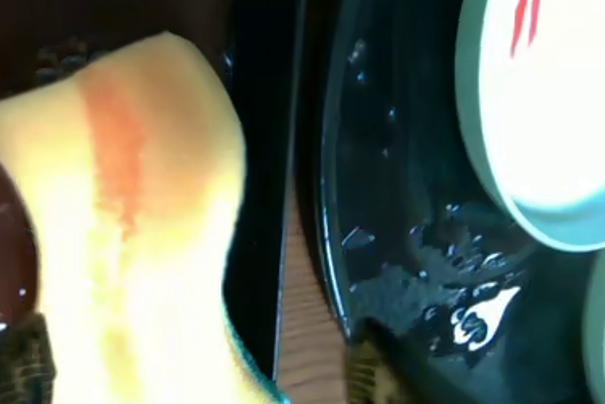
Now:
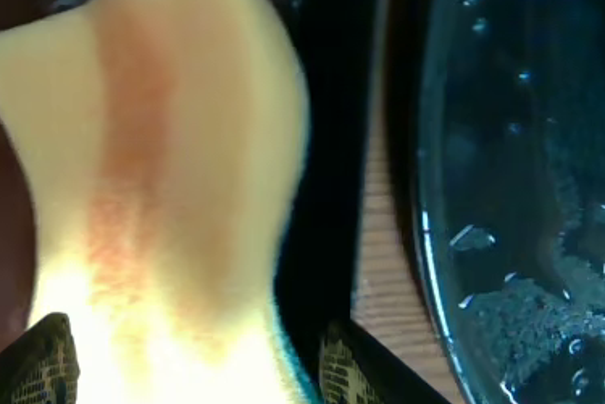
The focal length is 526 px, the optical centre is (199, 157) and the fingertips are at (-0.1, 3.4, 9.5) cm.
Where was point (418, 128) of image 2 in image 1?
[320, 162]
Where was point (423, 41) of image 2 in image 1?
[322, 95]
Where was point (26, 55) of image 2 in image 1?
[25, 117]
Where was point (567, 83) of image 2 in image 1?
[421, 118]
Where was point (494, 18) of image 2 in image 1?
[370, 70]
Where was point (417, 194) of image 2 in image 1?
[319, 212]
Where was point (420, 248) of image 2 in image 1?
[322, 250]
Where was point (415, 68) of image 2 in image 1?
[318, 119]
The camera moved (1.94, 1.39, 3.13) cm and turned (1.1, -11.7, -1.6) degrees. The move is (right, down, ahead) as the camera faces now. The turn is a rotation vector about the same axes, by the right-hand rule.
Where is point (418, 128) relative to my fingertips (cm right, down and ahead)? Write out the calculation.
In image 1: (320, 162)
Lens distortion: small
With the camera's turn undone = (320, 162) rotated by (-1.1, 11.7, 1.6) degrees = (440, 178)
Disparity in y = 178 - 128 = 50 px
Pixels from centre = 178 - 157 = 21 px
Depth = (focal length · move down - pixels from centre · move ahead) / disparity = (526 · 1.39 - 21 · 3.13) / 50 = (731.14 - 65.73) / 50 = 665.41 / 50 = 13.3 cm
Right of the camera = (x - centre x) · depth / focal length = (418 - 199) · 13.3 / 526 = 5.5 cm
Down from the camera = (y - centre y) · depth / focal length = (128 - 157) · 13.3 / 526 = -0.7 cm
From the fingertips = (right, down, depth) - fingertips = (5.5, -0.7, 13.3) - (-0.1, 3.4, 9.5) = (5.6, -4.1, 3.8) cm
Between the fingers? no
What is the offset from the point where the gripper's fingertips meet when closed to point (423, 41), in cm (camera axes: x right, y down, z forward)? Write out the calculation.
In image 1: (322, 95)
Lens distortion: small
With the camera's turn undone = (322, 95) rotated by (-1.1, 11.7, 1.6) degrees = (444, 106)
Disparity in y = 106 - 41 = 65 px
Pixels from centre = 106 - 157 = -51 px
Depth = (focal length · move down - pixels from centre · move ahead) / disparity = (526 · 1.39 - (-51) · 3.13) / 65 = (731.14 - (-159.63)) / 65 = 890.77 / 65 = 13.7 cm
Right of the camera = (x - centre x) · depth / focal length = (423 - 199) · 13.7 / 526 = 5.8 cm
Down from the camera = (y - centre y) · depth / focal length = (41 - 157) · 13.7 / 526 = -3.0 cm
From the fingertips = (right, down, depth) - fingertips = (5.8, -3.0, 13.7) - (-0.1, 3.4, 9.5) = (5.9, -6.4, 4.2) cm
Between the fingers? no
